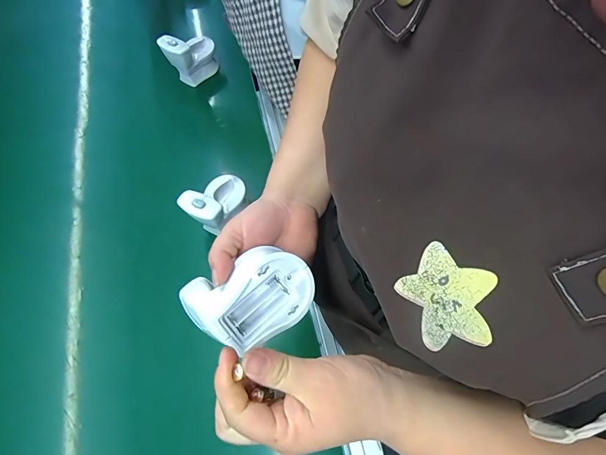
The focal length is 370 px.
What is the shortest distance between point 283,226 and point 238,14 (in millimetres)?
480

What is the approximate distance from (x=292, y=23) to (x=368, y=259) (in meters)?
0.460

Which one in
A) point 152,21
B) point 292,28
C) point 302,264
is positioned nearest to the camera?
point 302,264

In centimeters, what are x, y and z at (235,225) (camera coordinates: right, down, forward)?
(-6.2, -0.1, 33.2)

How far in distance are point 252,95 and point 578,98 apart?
0.902m

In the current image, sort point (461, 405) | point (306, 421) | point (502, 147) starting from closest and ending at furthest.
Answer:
point (502, 147) → point (306, 421) → point (461, 405)

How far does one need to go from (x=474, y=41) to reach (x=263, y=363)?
8.60 inches

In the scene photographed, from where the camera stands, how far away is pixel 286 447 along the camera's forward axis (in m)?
0.224

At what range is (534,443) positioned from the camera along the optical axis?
0.777 ft

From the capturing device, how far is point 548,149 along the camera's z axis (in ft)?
0.577

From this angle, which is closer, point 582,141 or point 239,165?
point 582,141

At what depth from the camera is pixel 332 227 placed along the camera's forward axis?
1.277 feet

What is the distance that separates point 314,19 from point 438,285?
28.7cm

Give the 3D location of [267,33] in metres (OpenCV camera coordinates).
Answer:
(-0.058, -0.321, 0.607)

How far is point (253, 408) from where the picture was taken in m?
0.232

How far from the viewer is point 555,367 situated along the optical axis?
186mm

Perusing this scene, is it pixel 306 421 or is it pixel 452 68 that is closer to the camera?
pixel 452 68

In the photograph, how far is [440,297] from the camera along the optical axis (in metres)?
0.229

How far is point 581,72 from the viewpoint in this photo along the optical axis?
16.0 cm

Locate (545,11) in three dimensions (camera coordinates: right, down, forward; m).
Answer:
(0.108, -0.095, 0.162)

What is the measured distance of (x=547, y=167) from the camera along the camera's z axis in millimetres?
178

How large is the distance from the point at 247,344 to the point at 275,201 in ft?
0.432
